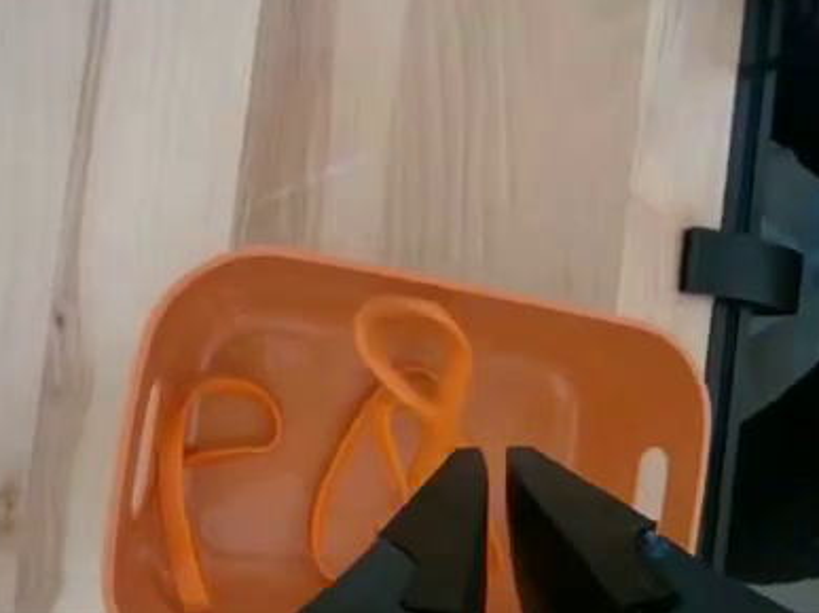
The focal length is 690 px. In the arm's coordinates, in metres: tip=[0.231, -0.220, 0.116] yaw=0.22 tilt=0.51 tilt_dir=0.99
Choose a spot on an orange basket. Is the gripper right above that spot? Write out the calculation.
Orange basket: at (282, 497)
Going straight down, the gripper lands at: (323, 424)
Offset right in the picture ~ -0.013 m
Offset up in the picture ~ -0.023 m
Picture right, in the arm's axes = (cos(yaw), sin(yaw)) = (cos(0.22), sin(0.22)) = (0.976, 0.218)
Picture up, in the arm's axes = (-sin(yaw), cos(yaw)) = (-0.218, 0.976)
Move = offset right * picture right + offset up * picture up = -0.013 * (0.976, 0.218) + (-0.023) * (-0.218, 0.976) = (-0.008, -0.025) m
Goal = tip + move = (0.231, -0.220) + (-0.008, -0.025) = (0.223, -0.245) m
Length of the move = sqrt((-0.008)**2 + (-0.025)**2) = 0.026 m
Lined up (within 0.02 m)? 0.026 >= 0.02, so no
